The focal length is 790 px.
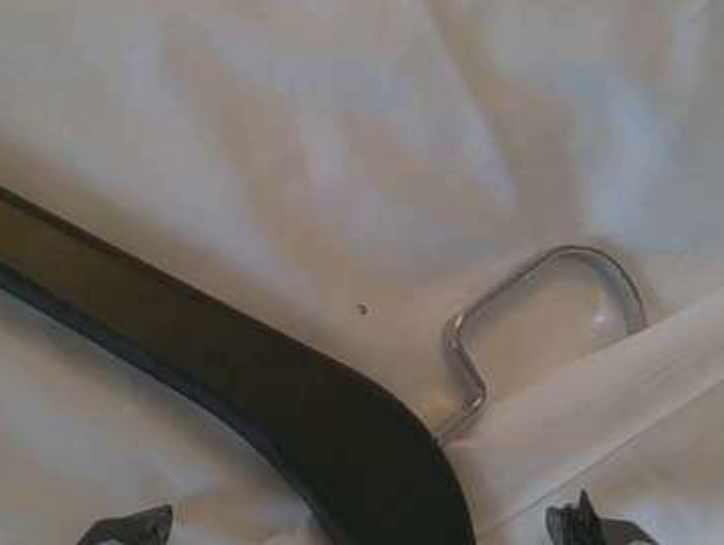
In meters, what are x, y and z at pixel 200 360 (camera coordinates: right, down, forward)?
(-0.043, 0.023, 0.208)

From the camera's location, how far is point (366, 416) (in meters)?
0.216

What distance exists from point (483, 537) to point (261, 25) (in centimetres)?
16.3

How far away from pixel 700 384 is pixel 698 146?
0.081 meters

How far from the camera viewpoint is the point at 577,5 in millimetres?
265

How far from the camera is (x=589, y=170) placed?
0.848 ft

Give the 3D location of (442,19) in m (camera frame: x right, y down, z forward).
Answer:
(0.025, -0.078, 0.253)

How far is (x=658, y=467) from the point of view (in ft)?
0.751

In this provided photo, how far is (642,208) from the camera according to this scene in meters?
0.261

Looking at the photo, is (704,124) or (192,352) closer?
(192,352)

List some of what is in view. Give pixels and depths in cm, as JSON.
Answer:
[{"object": "silver hook", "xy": [509, 279], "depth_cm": 24.6}]

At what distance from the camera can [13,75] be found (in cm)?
22.1

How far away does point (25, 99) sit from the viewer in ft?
0.726

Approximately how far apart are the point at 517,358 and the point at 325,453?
0.069m

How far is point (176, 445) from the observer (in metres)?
0.213
